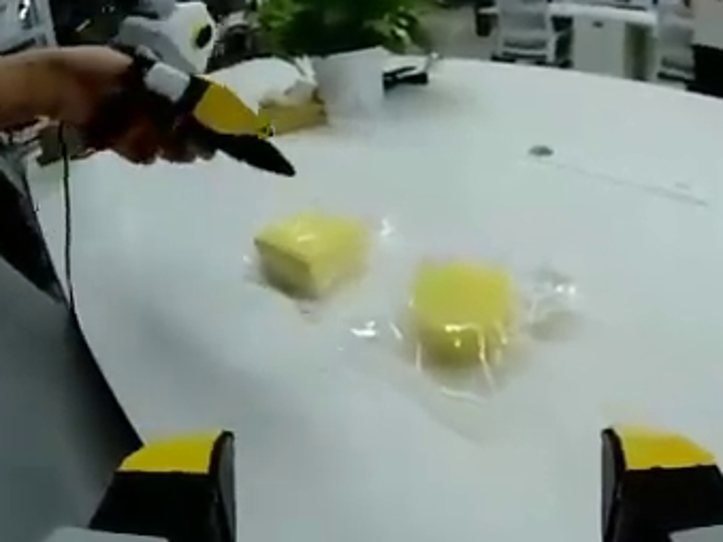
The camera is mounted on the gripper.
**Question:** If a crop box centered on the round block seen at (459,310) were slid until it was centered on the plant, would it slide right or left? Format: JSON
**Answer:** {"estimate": "left"}

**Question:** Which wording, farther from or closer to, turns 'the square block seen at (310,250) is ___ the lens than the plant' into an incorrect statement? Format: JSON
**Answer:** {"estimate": "farther from"}

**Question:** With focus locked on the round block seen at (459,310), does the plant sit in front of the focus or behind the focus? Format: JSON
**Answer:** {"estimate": "behind the focus"}

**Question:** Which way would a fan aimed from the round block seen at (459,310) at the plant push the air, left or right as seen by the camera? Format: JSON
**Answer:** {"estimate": "left"}

